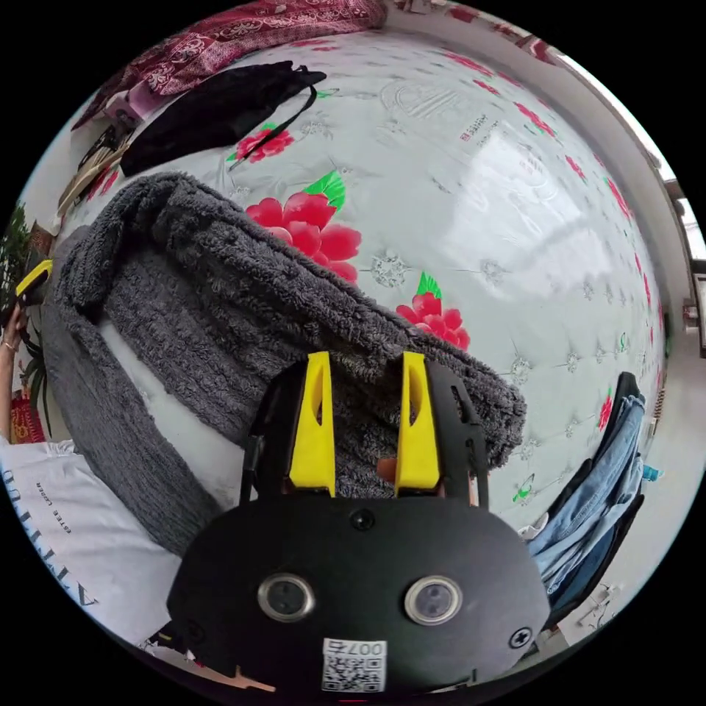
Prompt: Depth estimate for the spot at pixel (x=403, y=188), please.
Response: 7 in

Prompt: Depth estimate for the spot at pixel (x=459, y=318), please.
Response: 8 in

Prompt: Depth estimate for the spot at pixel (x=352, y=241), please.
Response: 7 in

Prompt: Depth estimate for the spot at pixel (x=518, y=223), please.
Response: 7 in

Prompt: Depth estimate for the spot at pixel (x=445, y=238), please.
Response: 7 in

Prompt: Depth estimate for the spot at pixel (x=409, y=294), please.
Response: 8 in

